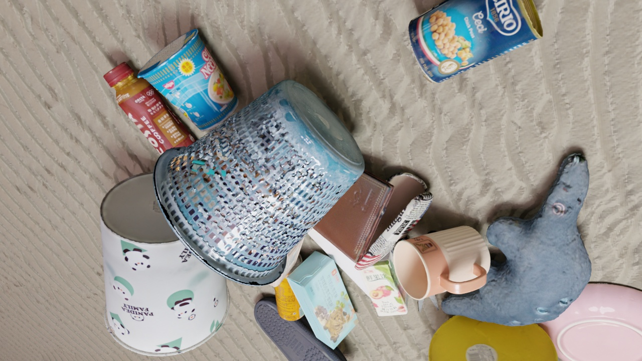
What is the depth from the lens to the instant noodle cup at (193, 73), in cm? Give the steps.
Edge pixels: (164, 47), (220, 122)
Real size across the line of sight ≈ 12.7 cm
Size in pixels = √((220 - 164)² + (122 - 47)²) = 94 px
Focal length ≈ 460 px
Distance from the camera = focal length · real size / size in pixels = 460 · 12.7 / 94 = 62.1 cm
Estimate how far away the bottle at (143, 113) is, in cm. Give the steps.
Edge pixels: (113, 68), (178, 147)
Real size across the line of sight ≈ 15.7 cm
Size in pixels = √((178 - 113)² + (147 - 68)²) = 102 px
Distance from the camera = focal length · real size / size in pixels = 460 · 15.7 / 102 = 70.8 cm
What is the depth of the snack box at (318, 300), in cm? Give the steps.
Edge pixels: (305, 259), (343, 339)
Real size across the line of sight ≈ 15.8 cm
Size in pixels = √((343 - 305)² + (339 - 259)²) = 89 px
Distance from the camera = focal length · real size / size in pixels = 460 · 15.8 / 89 = 81.7 cm
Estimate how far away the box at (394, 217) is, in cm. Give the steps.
Edge pixels: (405, 172), (366, 268)
Real size across the line of sight ≈ 14.8 cm
Size in pixels = √((405 - 366)² + (268 - 172)²) = 104 px
Distance from the camera = focal length · real size / size in pixels = 460 · 14.8 / 104 = 65.5 cm
